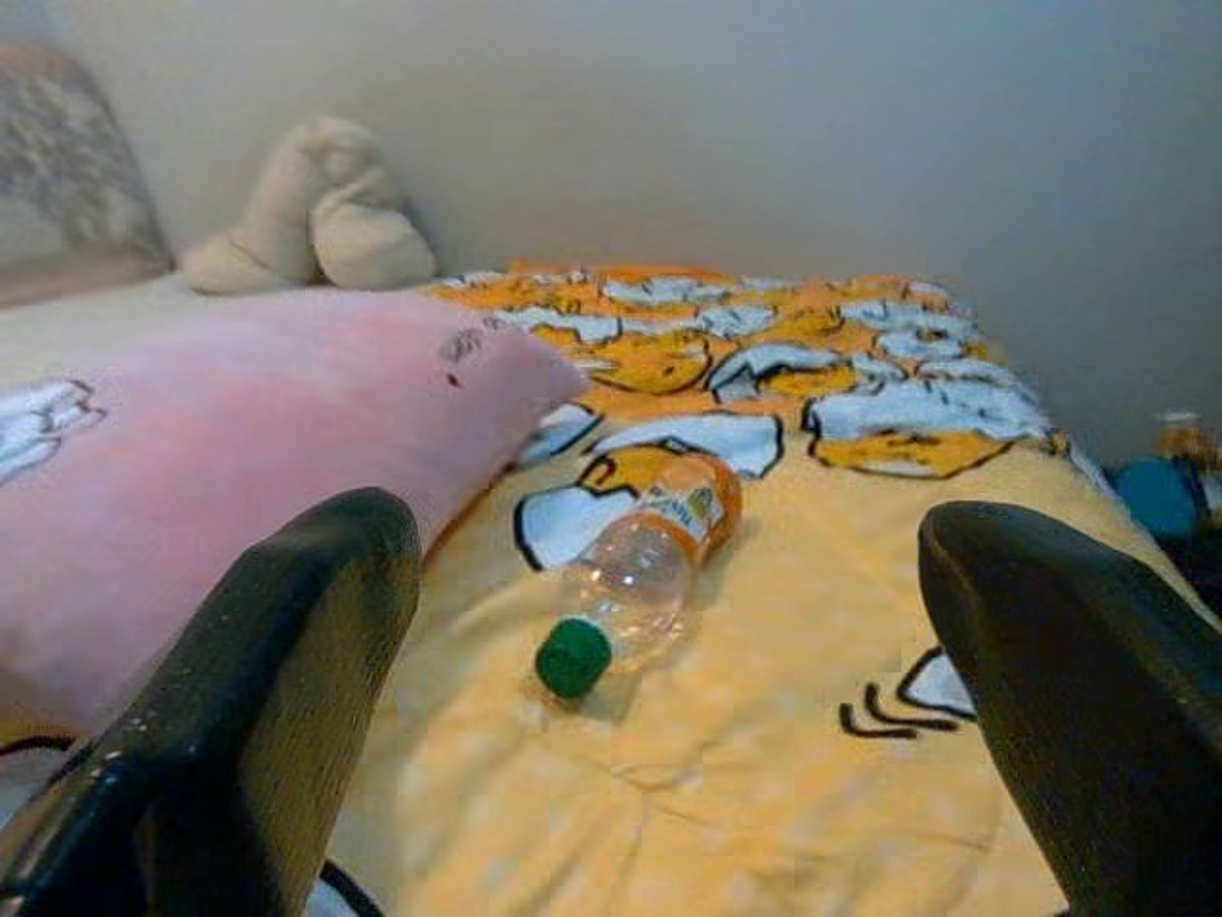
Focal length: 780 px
(1) Find the true width of the green cap at [569, 660]. [cm] Digits only.
Solution: 2.8
